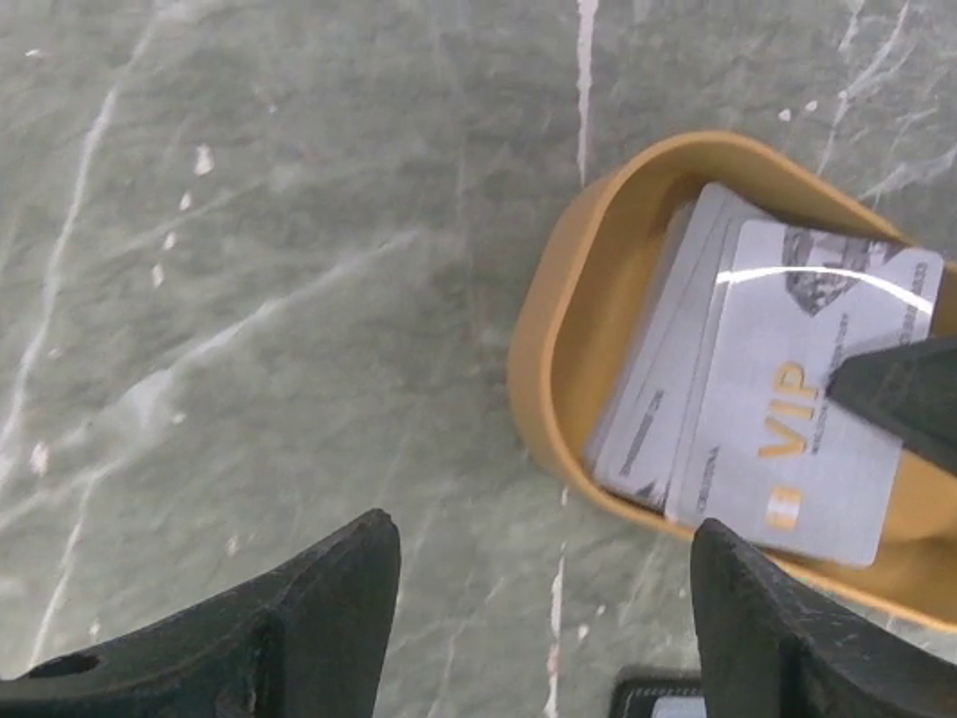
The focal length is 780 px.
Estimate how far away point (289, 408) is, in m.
0.21
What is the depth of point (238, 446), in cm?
20.2
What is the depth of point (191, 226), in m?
0.19
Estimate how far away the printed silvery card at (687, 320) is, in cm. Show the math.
True span ≈ 8.6 cm
Opposite edges: (626, 495), (733, 194)
Apparent span = sqrt((733 - 626)^2 + (495 - 194)^2) = 319 px
Depth = focal length * true span / apparent span = 780 * 8.6 / 319 = 21.0 cm
